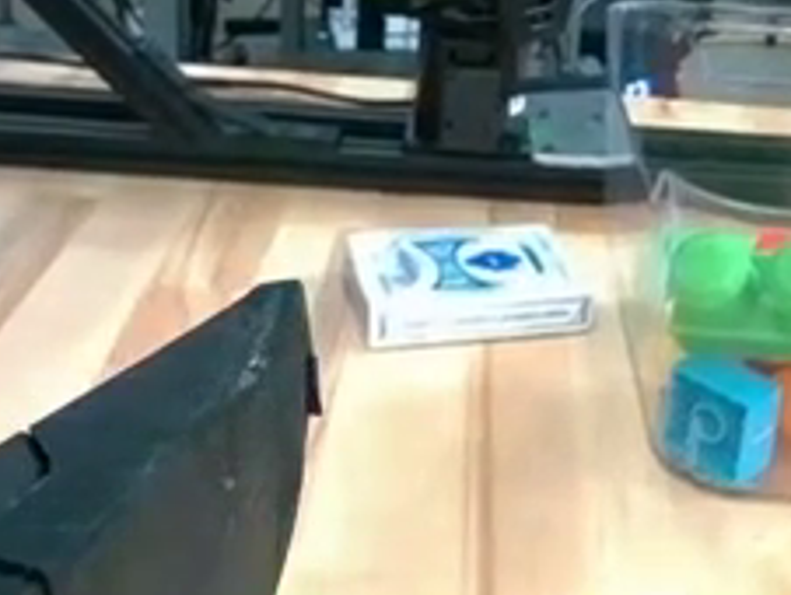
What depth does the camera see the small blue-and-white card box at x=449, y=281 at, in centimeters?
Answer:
Looks like 46.2 cm.
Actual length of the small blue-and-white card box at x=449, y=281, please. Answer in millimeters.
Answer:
Best guess, 90 mm.
